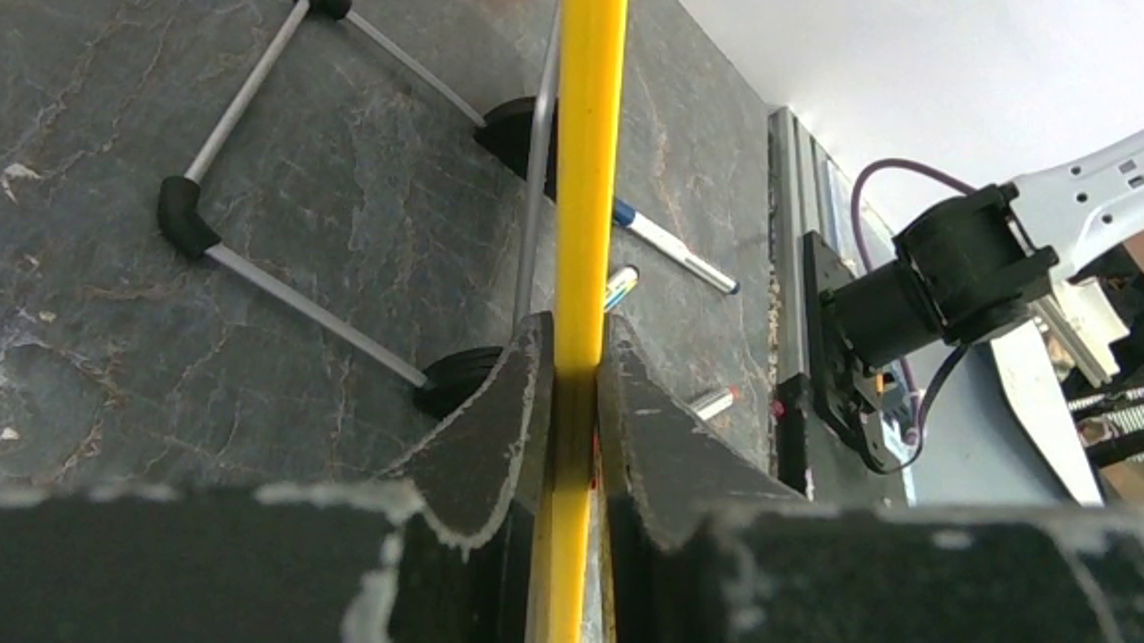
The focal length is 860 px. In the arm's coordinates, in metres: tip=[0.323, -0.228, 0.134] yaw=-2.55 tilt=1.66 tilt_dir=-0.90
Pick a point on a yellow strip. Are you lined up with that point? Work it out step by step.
Yellow strip: at (590, 74)
Spot straight below the gripper: (233, 565)
Error right in the picture ≈ -0.045 m, ignoring height (the point only appears right of the landing spot because of the viewpoint)
Error up in the picture ≈ -0.022 m, ignoring height (the point only appears above the landing spot because of the viewpoint)
Picture right, in the arm's axes = (cos(yaw), sin(yaw)) = (cos(-2.55), sin(-2.55)) = (-0.830, -0.558)
Picture up, in the arm's axes = (-sin(yaw), cos(yaw)) = (0.558, -0.830)
Move = error right * picture right + error up * picture up = -0.045 * (-0.830, -0.558) + (-0.022) * (0.558, -0.830) = (0.025, 0.043) m
New position = tip + move = (0.323, -0.228) + (0.025, 0.043) = (0.348, -0.185) m
Distance to move = sqrt(0.025^2 + 0.043^2) = 0.050 m
Lined up (within 0.02 m)? 0.050 >= 0.02, so no
